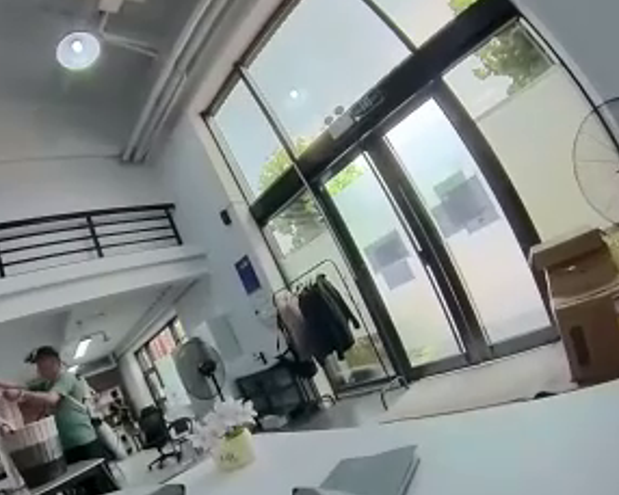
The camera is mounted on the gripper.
Prompt: Point to a notebook, then give the depth in m.
Response: (371, 474), 0.42 metres

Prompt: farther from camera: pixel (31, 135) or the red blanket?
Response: can't see any red blanket

